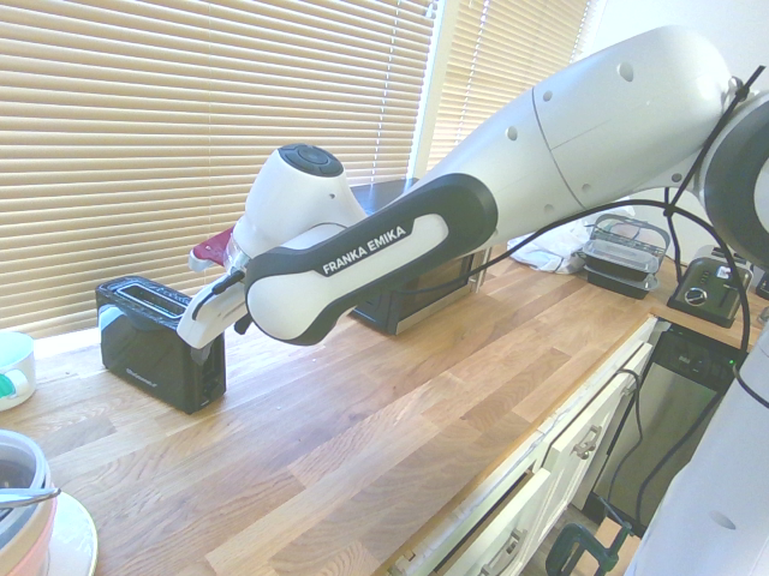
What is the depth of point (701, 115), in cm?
30.3
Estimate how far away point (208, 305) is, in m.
0.537
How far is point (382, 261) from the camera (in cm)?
38.8
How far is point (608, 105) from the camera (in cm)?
31.7
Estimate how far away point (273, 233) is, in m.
0.513
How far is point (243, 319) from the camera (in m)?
0.721
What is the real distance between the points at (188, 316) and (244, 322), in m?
0.178
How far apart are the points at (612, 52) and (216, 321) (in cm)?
45.9
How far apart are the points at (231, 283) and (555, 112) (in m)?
0.381
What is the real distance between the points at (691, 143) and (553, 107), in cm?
9.2
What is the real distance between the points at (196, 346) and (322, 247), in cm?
25.1
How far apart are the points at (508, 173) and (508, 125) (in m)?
0.037
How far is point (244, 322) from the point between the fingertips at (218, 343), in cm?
4.8
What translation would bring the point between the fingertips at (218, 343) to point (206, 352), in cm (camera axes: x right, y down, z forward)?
0.8, 0.3, -6.9
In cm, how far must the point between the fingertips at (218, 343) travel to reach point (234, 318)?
11.8
